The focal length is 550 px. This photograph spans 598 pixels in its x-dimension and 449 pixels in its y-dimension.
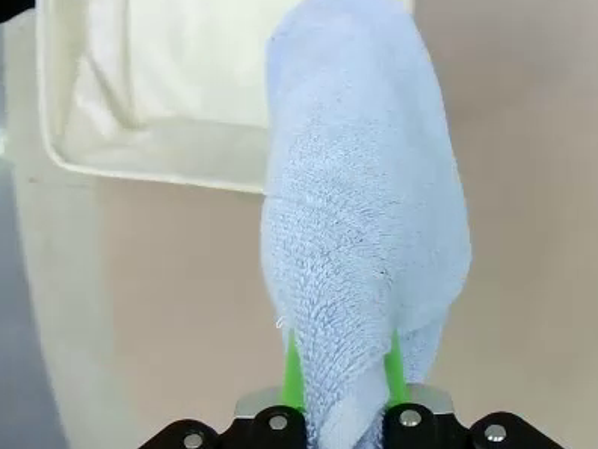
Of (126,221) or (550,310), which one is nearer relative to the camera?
(550,310)

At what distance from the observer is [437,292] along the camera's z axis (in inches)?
6.87

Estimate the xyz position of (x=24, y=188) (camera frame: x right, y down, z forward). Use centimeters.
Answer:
(-97.2, -12.4, 177.1)

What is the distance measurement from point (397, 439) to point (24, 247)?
2048 millimetres

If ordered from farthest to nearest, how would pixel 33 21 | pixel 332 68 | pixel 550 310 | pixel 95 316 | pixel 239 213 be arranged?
pixel 95 316, pixel 33 21, pixel 239 213, pixel 550 310, pixel 332 68

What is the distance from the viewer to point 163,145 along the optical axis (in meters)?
0.467

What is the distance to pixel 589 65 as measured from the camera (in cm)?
40.2

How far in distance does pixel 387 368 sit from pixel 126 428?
7.127ft

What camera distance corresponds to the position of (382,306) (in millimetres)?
142

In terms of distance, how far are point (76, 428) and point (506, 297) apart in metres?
2.188

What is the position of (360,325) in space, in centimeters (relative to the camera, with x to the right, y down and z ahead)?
(1.5, 2.5, 13.4)

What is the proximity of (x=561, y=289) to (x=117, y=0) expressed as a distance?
1.668 feet

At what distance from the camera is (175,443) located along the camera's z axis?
10.6 cm

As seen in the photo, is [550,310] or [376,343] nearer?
[376,343]

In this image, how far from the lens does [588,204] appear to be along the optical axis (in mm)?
439

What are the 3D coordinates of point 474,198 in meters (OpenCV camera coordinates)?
(0.156, -0.023, 0.469)

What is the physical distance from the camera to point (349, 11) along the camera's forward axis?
217mm

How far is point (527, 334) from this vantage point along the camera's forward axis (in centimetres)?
49.5

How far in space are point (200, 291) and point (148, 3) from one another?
303mm

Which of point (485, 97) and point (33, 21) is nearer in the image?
point (485, 97)

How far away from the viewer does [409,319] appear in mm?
160

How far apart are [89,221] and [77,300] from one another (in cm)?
33.2

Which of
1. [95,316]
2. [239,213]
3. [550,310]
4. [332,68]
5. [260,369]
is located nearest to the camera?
[332,68]
